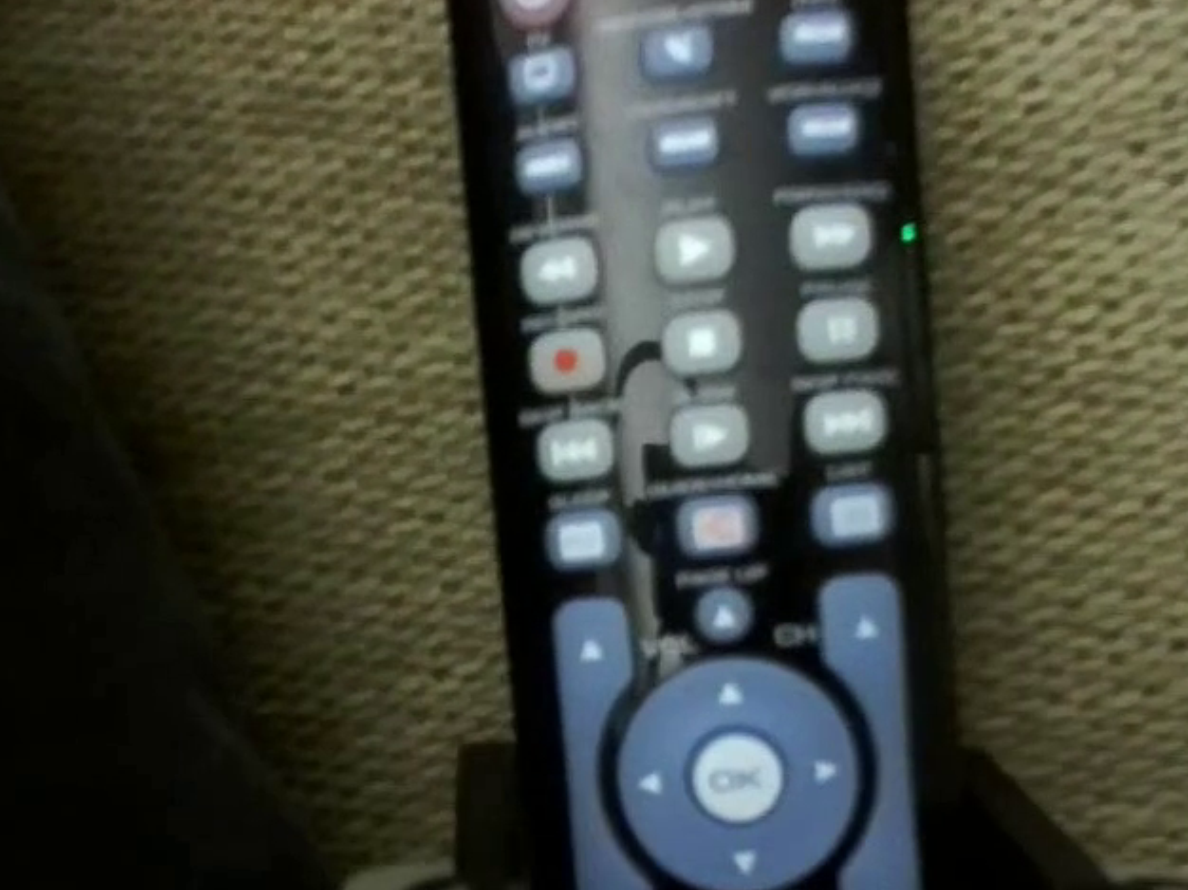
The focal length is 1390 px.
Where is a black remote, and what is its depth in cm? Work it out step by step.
Pixel: (676, 80)
Edge pixels: (501, 551), (938, 520)
Size in the image = √((938 - 501)² + (551 - 520)²) = 438 px
Real size ≈ 4.5 cm
Distance from the camera = focal length × real size / size in the image = 1390 × 4.5 / 438 = 14.3 cm
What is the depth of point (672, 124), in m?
0.138
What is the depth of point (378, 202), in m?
0.170
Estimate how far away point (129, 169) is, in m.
0.173
